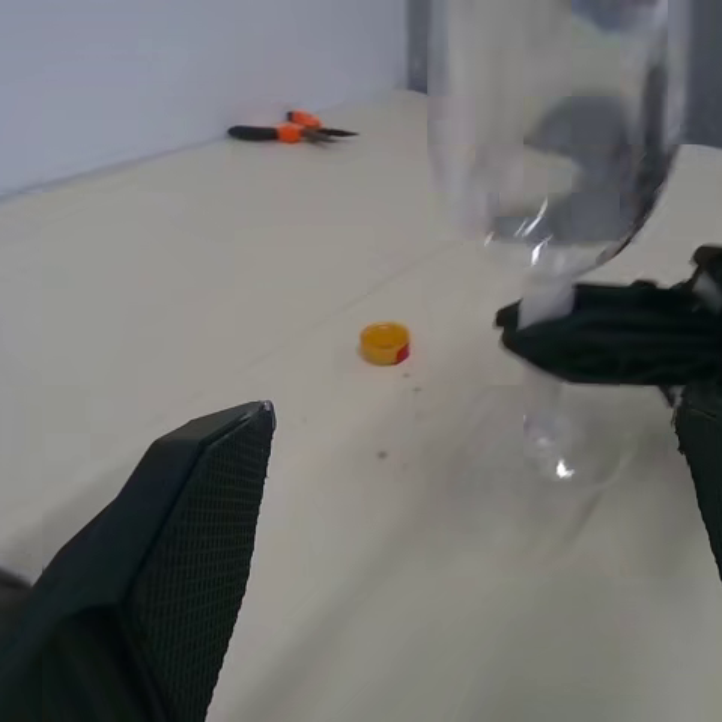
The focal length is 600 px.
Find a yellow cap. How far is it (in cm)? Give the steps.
Location: (385, 342)
Edge pixels: (360, 343), (409, 343)
Apparent size = 409 − 360 = 49 px
Actual size ≈ 2.9 cm
Distance = focal length × actual size / apparent size = 600 × 2.9 / 49 = 35.5 cm
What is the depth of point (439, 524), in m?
0.260
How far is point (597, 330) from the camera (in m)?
0.200
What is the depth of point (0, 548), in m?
0.249
